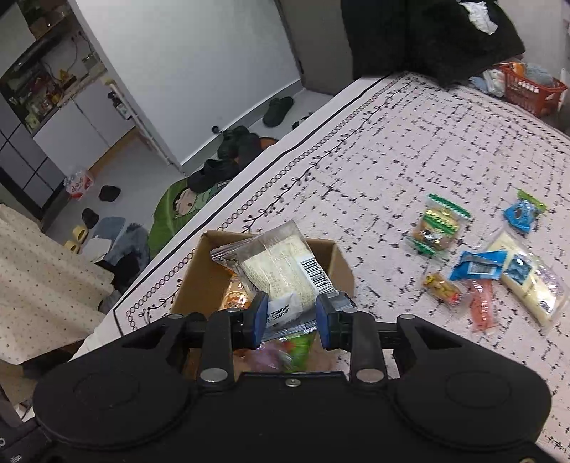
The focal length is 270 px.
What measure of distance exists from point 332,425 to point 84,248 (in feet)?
5.747

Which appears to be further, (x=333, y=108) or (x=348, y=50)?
(x=348, y=50)

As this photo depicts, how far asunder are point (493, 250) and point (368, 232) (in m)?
0.157

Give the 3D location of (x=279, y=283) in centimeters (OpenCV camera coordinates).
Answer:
(-0.7, 2.6, 14.4)

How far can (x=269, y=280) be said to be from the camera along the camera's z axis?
146 mm

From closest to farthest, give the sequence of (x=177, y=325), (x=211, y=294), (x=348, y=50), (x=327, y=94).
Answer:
(x=177, y=325)
(x=211, y=294)
(x=348, y=50)
(x=327, y=94)

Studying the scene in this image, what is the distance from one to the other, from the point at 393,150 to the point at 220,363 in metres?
0.397

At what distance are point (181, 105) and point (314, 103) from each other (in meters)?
0.720

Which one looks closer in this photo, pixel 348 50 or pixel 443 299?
pixel 443 299

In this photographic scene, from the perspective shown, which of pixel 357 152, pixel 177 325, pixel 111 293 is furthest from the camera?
pixel 111 293

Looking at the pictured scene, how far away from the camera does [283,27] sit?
3.808ft

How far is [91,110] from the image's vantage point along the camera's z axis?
1.539 m

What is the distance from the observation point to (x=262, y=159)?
44.8 centimetres

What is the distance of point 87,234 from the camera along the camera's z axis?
1.337 meters

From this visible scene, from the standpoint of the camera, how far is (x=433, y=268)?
27.0cm

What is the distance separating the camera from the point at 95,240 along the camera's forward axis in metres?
1.253

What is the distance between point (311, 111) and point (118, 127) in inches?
67.16

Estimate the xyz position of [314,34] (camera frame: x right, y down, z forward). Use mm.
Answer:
(114, -1037, 1081)

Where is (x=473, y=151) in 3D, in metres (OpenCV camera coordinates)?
(0.280, -0.129, 0.327)

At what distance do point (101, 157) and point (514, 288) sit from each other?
8.501 ft

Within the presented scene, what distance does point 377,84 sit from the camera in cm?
48.1

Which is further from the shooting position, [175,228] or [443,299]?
[175,228]

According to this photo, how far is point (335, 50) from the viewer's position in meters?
1.083
